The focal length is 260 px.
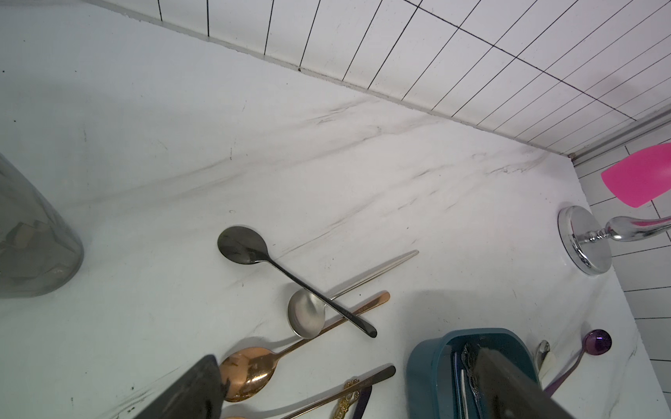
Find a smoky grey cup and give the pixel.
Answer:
(8, 238)

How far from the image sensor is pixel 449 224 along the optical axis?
0.435 meters

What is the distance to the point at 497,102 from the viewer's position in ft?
1.693

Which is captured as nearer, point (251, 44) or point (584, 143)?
point (251, 44)

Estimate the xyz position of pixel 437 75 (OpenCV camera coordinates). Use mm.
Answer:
(173, -212, 445)

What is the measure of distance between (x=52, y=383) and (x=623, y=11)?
0.764 m

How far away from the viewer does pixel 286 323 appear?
286mm

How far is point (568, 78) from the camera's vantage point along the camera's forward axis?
0.477 m

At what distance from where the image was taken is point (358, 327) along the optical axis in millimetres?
311

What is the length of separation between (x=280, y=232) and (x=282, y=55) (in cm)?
23.8

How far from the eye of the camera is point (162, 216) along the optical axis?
27.7cm

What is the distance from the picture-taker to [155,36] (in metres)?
0.341

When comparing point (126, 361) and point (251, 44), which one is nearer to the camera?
point (126, 361)

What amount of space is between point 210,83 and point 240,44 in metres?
0.066

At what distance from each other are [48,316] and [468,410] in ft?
1.456

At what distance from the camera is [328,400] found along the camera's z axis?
27.1 cm

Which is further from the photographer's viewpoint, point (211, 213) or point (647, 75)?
point (647, 75)

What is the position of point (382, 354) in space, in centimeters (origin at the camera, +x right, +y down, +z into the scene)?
(5.7, 16.4, 31.4)

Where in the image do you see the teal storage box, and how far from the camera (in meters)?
(427, 369), 0.274 meters
